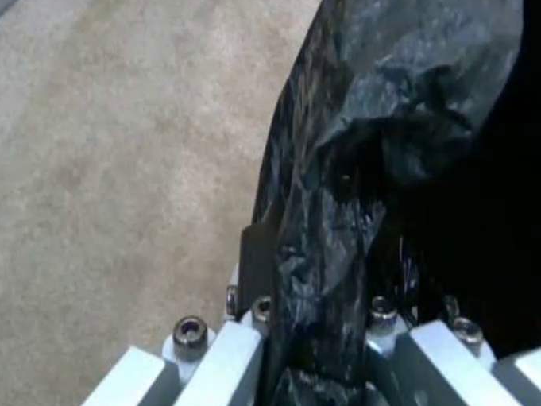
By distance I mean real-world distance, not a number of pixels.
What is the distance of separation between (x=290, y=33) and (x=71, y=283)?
52.7 centimetres

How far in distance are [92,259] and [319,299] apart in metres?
0.413

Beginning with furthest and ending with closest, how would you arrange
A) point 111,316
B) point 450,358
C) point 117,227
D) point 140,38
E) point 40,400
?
point 140,38, point 117,227, point 111,316, point 40,400, point 450,358

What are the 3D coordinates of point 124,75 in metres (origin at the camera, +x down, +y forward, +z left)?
(-0.142, 0.580, 0.217)

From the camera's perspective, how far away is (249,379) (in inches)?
3.35

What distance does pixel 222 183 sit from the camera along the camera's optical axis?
21.44 inches

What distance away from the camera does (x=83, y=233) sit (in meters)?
0.450

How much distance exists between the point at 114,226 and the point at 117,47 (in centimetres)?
25.0

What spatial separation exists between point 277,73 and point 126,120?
27.4 centimetres

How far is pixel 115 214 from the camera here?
47.3cm

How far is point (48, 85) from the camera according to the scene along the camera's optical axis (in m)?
0.531

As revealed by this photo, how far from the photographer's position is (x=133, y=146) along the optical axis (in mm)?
527

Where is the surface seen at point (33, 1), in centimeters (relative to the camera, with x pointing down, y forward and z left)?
(-23.2, 59.3, 36.2)

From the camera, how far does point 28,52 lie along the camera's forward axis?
546mm

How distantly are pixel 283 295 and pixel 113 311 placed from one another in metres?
0.380

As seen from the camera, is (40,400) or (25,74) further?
(25,74)

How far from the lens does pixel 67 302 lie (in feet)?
1.343

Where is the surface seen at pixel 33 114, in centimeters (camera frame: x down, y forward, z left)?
(-8.6, 50.3, 30.8)

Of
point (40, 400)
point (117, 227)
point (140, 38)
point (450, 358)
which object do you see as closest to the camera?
point (450, 358)

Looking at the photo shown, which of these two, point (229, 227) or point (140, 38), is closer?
point (229, 227)

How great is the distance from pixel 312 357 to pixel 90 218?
43.7 centimetres

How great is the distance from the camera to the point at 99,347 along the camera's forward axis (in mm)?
399
